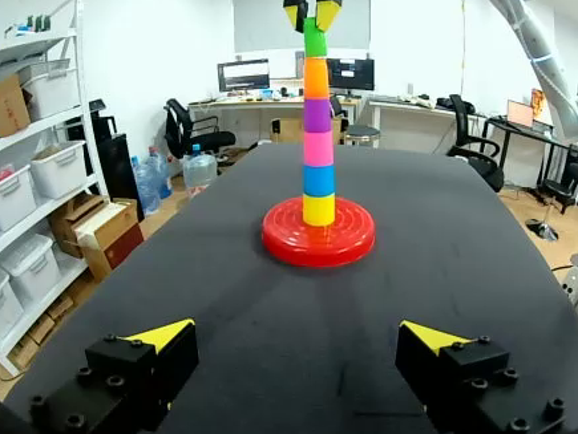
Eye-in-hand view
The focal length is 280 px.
the tower at (316, 114) or the point at (407, 130) farther away ... the point at (407, 130)
distant one of the point at (76, 274), the point at (416, 126) ... the point at (416, 126)
the point at (525, 175) z-depth ... 2.4 m
the point at (105, 128) depth from viewpoint ... 1.7 m
the point at (318, 337) distance from viewpoint ... 0.3 m
